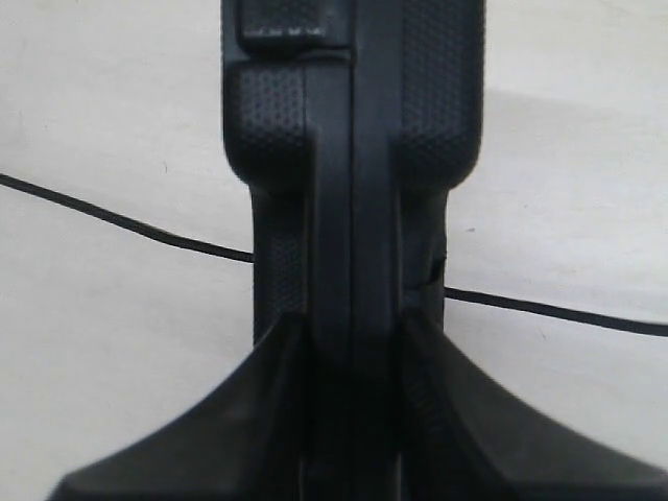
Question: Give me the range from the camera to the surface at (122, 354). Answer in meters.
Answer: 0.35 m

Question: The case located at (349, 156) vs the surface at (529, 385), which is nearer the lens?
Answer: the case located at (349, 156)

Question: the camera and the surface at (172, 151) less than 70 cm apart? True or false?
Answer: true

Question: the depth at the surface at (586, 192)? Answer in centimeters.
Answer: 31 cm

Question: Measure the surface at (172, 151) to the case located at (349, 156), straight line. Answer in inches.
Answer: 10 in

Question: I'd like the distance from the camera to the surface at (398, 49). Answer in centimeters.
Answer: 11 cm

